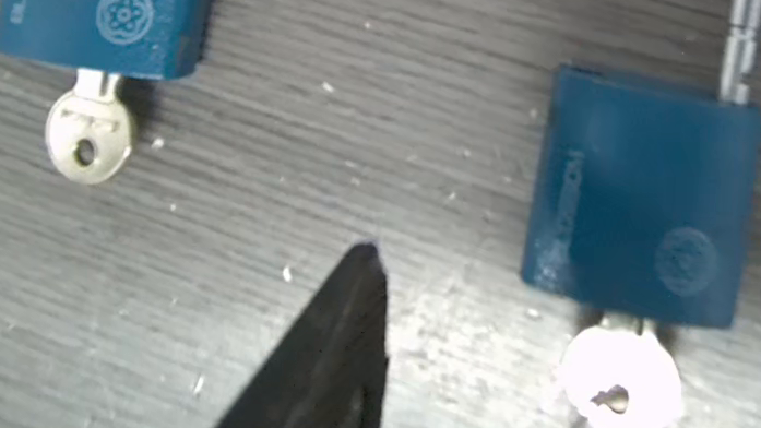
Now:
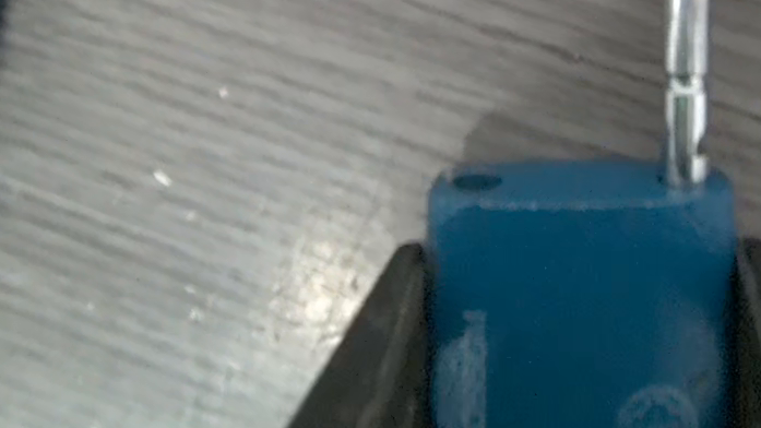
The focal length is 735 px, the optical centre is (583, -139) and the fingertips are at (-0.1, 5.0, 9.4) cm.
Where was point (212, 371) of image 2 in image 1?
[367, 222]
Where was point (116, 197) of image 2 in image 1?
[297, 101]
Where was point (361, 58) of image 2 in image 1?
out of view
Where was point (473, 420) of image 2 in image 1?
[563, 224]
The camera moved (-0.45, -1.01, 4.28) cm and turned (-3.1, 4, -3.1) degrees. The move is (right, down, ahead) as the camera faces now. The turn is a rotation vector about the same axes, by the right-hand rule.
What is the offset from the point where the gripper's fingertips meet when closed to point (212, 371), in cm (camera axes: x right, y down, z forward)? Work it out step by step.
In image 1: (367, 222)
Lens distortion: small
With the camera's turn undone = (367, 222) rotated by (3.1, -4, 3.1) degrees = (298, 168)
Shift in y = 168 - 371 = -203 px
Pixels from centre = 168 - (-139) = 307 px
Depth = (focal length * move down - pixels from centre * move ahead) / shift = (735 * (-1.01) - 307 * 4.28) / (-203) = (-742.35 - 1313.96) / (-203) = -2056.31 / (-203) = 10.1 cm
Right of the camera ≈ -5.1 cm
Down from the camera ≈ 6.6 cm
Offset = (right, down, depth) - fingertips = (-5.1, 6.6, 10.1) - (-0.1, 5.0, 9.4) = (-5.0, 1.6, 0.7) cm
Between the fingers? maybe
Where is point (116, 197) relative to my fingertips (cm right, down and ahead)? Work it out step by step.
In image 1: (297, 101)
Lens distortion: small
With the camera's turn undone = (297, 101) rotated by (3.1, -4, 3.1) degrees = (229, 47)
Shift in y = 47 - 197 = -150 px
Pixels from centre = 47 - (-139) = 186 px
Depth = (focal length * move down - pixels from centre * move ahead) / shift = (735 * (-1.01) - 186 * 4.28) / (-150) = (-742.35 - 796.08) / (-150) = -1538.43 / (-150) = 10.3 cm
Right of the camera ≈ -6.5 cm
Down from the camera ≈ 4.4 cm
Offset = (right, down, depth) - fingertips = (-6.5, 4.4, 10.3) - (-0.1, 5.0, 9.4) = (-6.4, -0.6, 0.9) cm
Between the fingers? no
